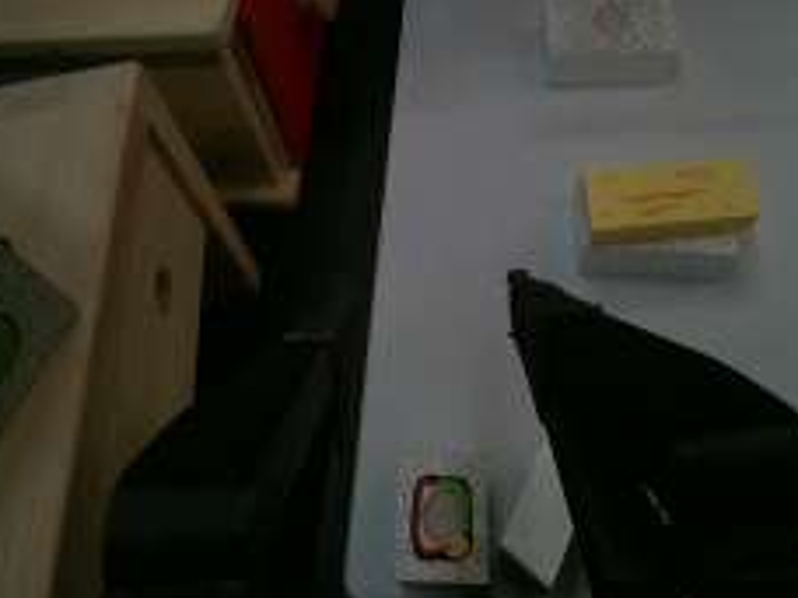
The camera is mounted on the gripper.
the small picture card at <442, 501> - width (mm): 36
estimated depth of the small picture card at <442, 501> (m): 0.219
